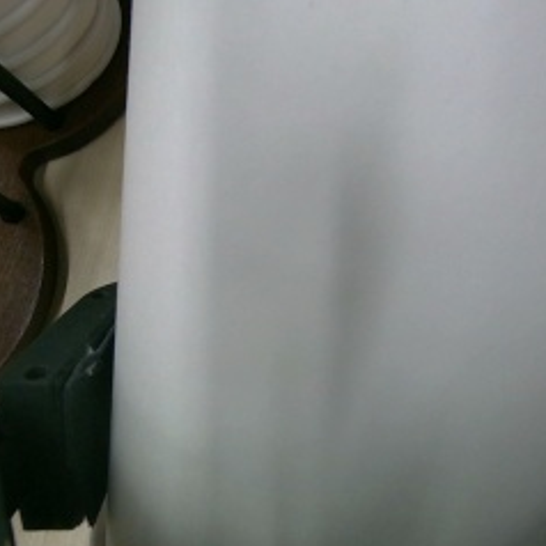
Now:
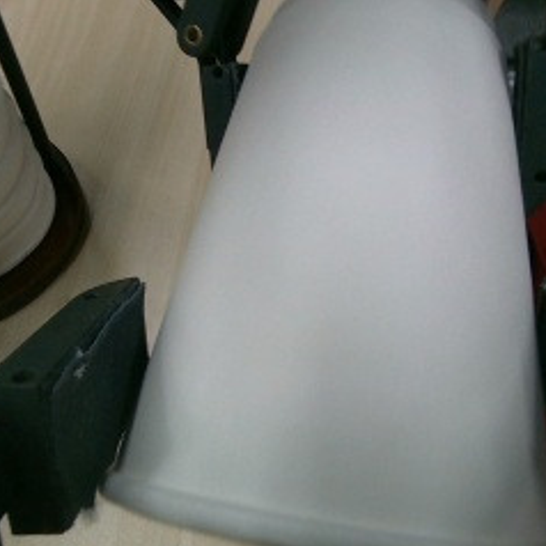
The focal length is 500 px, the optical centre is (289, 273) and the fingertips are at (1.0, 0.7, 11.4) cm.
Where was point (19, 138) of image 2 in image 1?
out of view
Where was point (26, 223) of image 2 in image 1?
[95, 36]
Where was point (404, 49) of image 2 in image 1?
out of view
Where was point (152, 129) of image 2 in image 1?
out of view
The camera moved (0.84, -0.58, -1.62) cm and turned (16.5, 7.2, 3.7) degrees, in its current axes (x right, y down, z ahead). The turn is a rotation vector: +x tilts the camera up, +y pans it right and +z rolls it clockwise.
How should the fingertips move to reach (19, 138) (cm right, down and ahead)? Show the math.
In image 1: out of view, so can't triangulate
Estimated depth ≈ 18.6 cm
Right of the camera = (x − centre x) × depth ÷ focal length = (19 − 289) × 18.6 ÷ 500 = -10.0 cm
Down from the camera = (y − centre y) × depth ÷ focal length = (138 − 273) × 18.6 ÷ 500 = -5.0 cm
From the fingertips = (right, down, depth) − fingertips = (-10.0, -5.0, 18.6) − (1.0, 0.7, 11.4) = (-11.0, -5.7, 7.2) cm
Between the fingers? no
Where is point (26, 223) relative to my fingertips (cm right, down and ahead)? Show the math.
In image 1: (95, 36)
Lens distortion: small, but the shift is too small to rely on once the turn is undone
Estimated depth ≈ 19.8 cm
Right of the camera = (x − centre x) × depth ÷ focal length = (26 − 289) × 19.8 ÷ 500 = -10.4 cm
Down from the camera = (y − centre y) × depth ÷ focal length = (223 − 273) × 19.8 ÷ 500 = -2.0 cm
From the fingertips = (right, down, depth) − fingertips = (-10.4, -2.0, 19.8) − (1.0, 0.7, 11.4) = (-11.4, -2.7, 8.4) cm
Between the fingers? no
